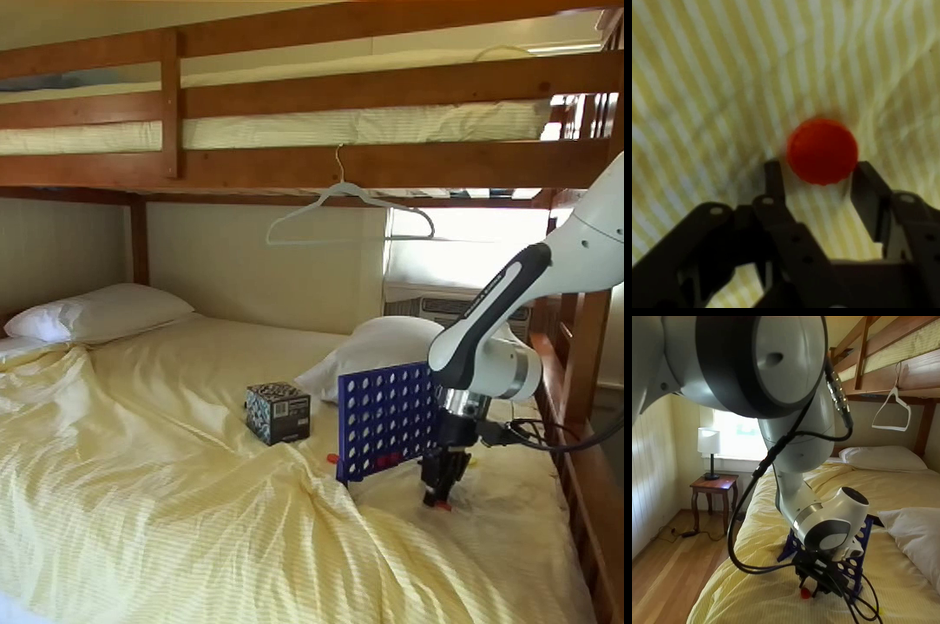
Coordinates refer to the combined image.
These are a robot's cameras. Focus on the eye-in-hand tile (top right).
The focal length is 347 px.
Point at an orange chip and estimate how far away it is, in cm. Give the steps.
Location: (822, 151)
Endpoints: (798, 177), (847, 128)
Size in pixels = sqrt((847 - 798)**2 + (177 - 128)**2) = 69 px
Real size ~ 3.1 cm
Distance from the camera = focal length * real size / size in pixels = 347 * 3.1 / 69 = 15.6 cm
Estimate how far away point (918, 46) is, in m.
0.150
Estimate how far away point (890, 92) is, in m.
0.159
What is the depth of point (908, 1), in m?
0.136
